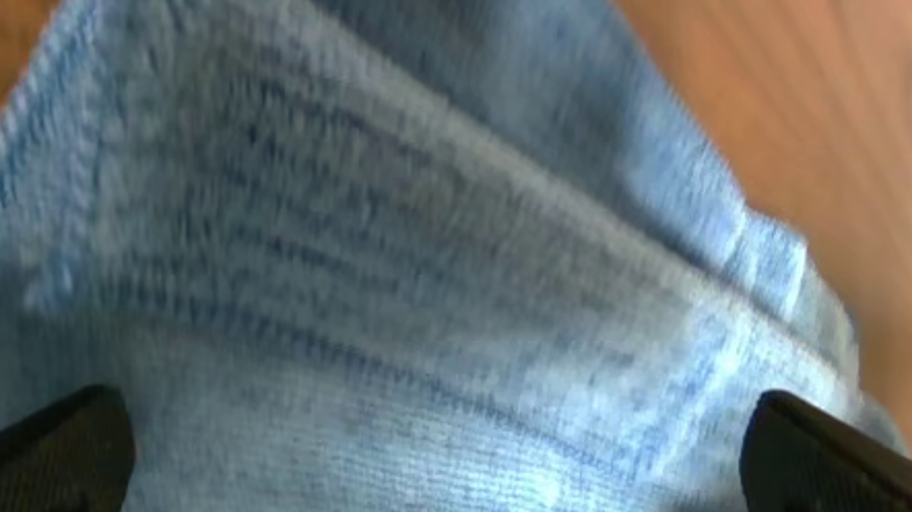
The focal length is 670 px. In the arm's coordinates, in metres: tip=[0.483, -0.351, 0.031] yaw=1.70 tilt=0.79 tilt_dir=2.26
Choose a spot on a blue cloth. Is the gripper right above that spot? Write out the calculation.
Blue cloth: at (349, 215)
Where the gripper would land: (327, 373)
Offset right in the image: about 0.002 m
Offset up in the image: about 0.027 m
Image right, in the arm's axes = (cos(yaw), sin(yaw)) = (cos(1.70), sin(1.70)) = (-0.129, 0.992)
Image up, in the arm's axes = (-sin(yaw), cos(yaw)) = (-0.992, -0.129)
Move = offset right * image right + offset up * image up = 0.002 * (-0.129, 0.992) + 0.027 * (-0.992, -0.129) = (-0.027, -0.001) m
New position = tip + move = (0.483, -0.351) + (-0.027, -0.001) = (0.456, -0.352) m
Distance to move = sqrt((-0.027)^2 + (-0.001)^2) = 0.027 m
Lined up (within 0.02 m)? 0.027 >= 0.02, so no
